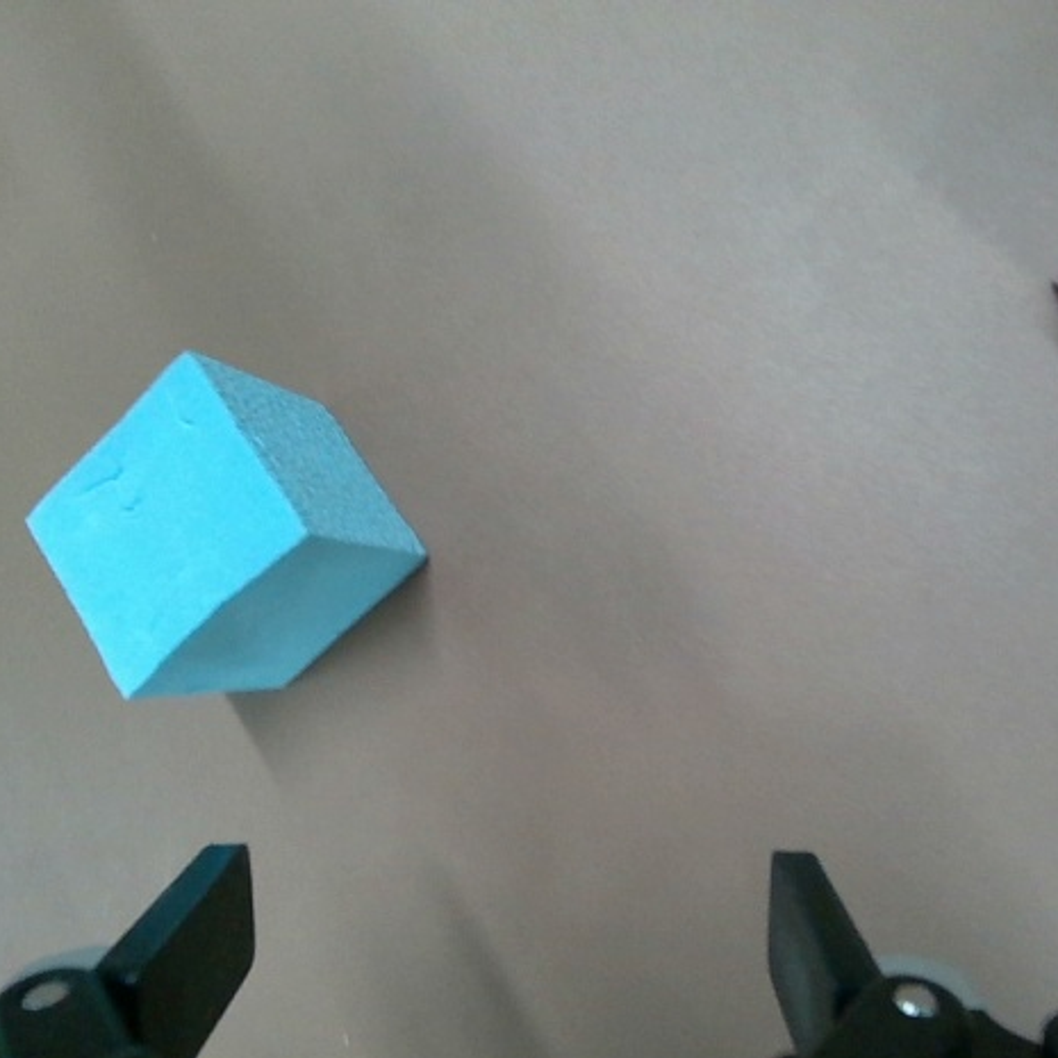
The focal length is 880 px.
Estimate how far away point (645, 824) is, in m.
0.229
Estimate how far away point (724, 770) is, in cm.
22.4
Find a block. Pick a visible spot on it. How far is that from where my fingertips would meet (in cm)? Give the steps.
Where the fingertips would meet: at (518, 870), depth ≈ 16.4 cm
Block: at (224, 533), depth ≈ 20.4 cm
Ahead = object depth - fingertip depth = 20.4 - 16.4 = 4.0 cm
Right of the fingertips ≈ -7.1 cm
Down from the fingertips ≈ -6.3 cm
Total distance = sqrt(ahead^2 + right^2 + down^2) = sqrt(4.0^2 + (-7.1)^2 + (-6.3)^2) = 10.3 cm
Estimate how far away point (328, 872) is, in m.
0.254
